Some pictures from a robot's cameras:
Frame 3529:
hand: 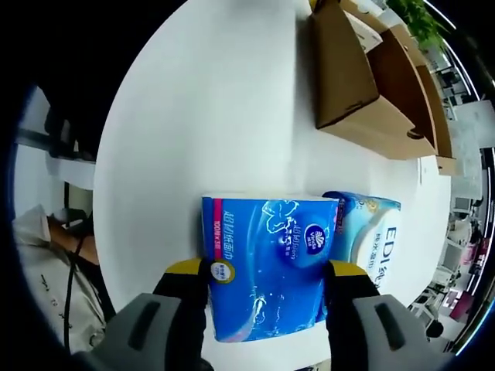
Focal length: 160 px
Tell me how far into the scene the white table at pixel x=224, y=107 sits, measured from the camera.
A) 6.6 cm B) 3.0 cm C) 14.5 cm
C
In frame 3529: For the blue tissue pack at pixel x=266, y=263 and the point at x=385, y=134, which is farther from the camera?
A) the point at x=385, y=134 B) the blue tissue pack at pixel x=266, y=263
A
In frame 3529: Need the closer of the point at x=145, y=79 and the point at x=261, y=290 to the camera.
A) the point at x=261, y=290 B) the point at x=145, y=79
A
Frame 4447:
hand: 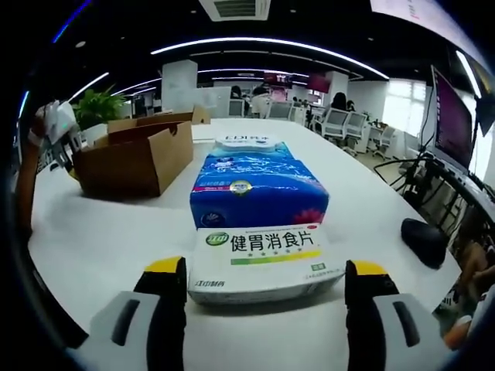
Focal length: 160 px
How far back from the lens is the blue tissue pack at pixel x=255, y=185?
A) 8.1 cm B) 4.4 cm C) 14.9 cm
C
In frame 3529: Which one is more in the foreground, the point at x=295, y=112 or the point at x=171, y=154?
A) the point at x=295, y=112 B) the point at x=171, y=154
B
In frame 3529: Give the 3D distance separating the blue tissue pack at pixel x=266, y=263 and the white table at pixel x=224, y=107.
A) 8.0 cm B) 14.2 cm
B
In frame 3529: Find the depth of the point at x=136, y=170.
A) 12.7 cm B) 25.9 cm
A
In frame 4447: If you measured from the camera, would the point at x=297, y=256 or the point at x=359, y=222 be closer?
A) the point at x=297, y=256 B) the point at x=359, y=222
A
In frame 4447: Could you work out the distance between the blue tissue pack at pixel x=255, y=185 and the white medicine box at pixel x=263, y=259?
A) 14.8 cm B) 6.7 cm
B
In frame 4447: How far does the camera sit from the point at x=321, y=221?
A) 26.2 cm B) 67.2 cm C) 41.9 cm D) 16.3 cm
D
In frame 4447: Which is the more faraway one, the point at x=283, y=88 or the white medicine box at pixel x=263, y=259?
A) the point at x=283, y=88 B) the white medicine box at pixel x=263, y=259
A
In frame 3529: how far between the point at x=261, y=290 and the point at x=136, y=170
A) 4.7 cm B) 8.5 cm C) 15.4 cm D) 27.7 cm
C
